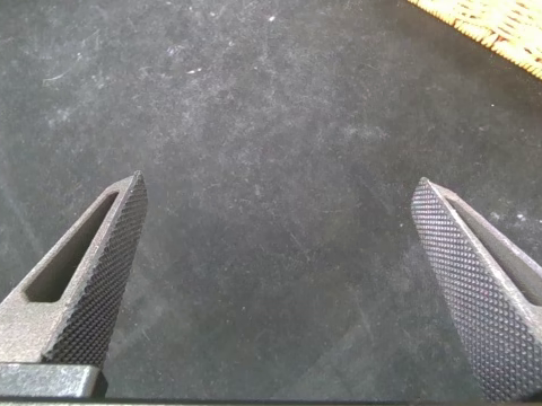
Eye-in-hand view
The distance between the lens and pixel <429, 270> is 21 cm.
The actual distance between pixel <145, 72> and pixel <401, 200> is close to 22 cm.
Relative to the camera, pixel <145, 72> sits at a depth of 29 cm.
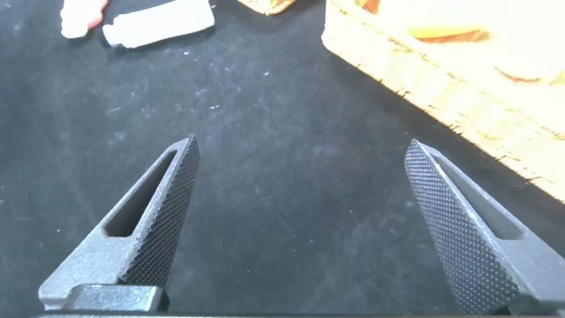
The distance between the lens and pixel <317, 132> is 30 cm.
The actual distance between pixel <55, 192> and pixel <537, 80> is close to 52 cm.
Relative to the camera, pixel <213, 23> sits at a depth of 37 cm.
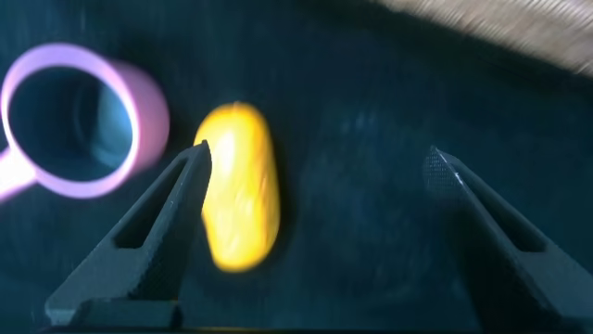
The distance between the lens and pixel <545, 84> is 22 cm.
The actual distance between pixel <341, 153> and pixel <545, 84> is close to 15 cm.
Relative to the camera, pixel <216, 140> sits at a depth of 19 cm.
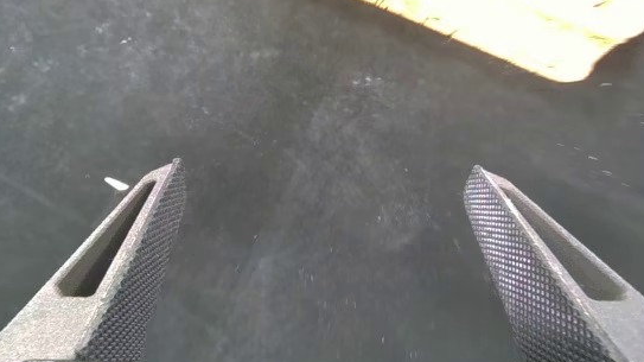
The distance between the lens and pixel <350, 205> is 32 cm.
The actual distance between pixel <39, 156> and pixel <505, 33> is close to 43 cm.
Relative to the camera, pixel <467, 139> sits at a depth of 35 cm.
